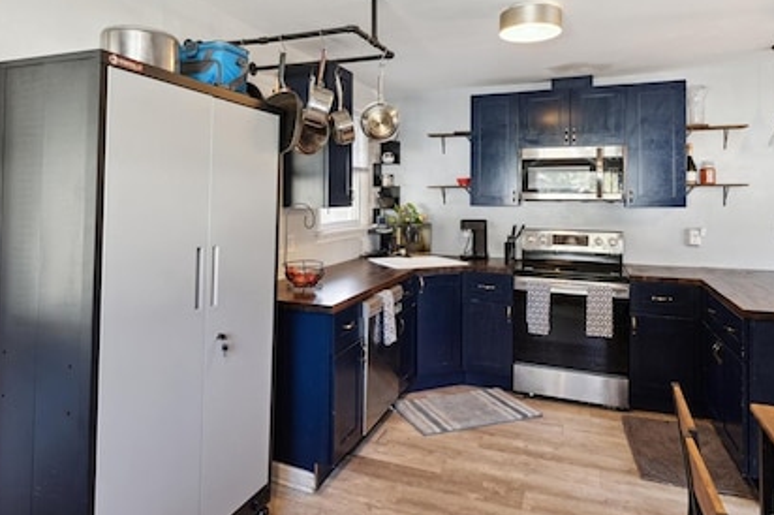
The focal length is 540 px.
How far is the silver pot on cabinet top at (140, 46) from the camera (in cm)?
181.9
